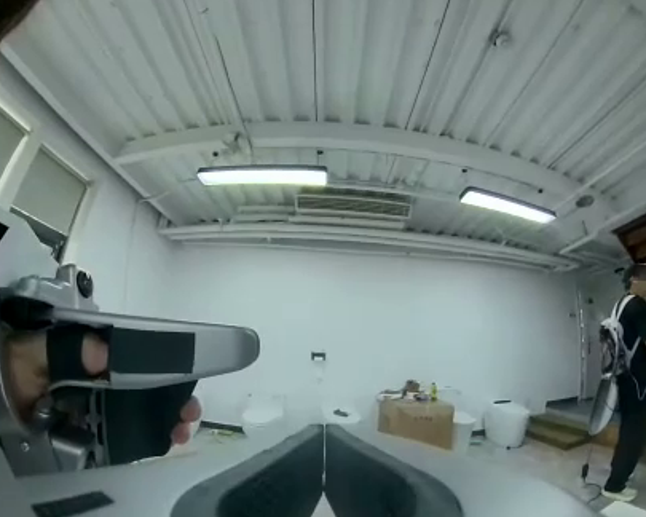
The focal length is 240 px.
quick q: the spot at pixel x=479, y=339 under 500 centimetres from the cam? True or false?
True.
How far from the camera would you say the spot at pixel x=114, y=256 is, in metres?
About 2.113 metres from the camera.
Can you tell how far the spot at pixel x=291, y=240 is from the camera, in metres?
Close to 3.176 metres.
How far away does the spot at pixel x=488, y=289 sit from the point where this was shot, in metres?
Estimated at 2.962 metres.
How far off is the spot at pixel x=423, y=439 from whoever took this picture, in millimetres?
The camera is 1662 millimetres from the spot at pixel x=423, y=439.
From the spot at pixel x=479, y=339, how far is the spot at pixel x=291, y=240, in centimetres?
Estimated: 284.2 centimetres.
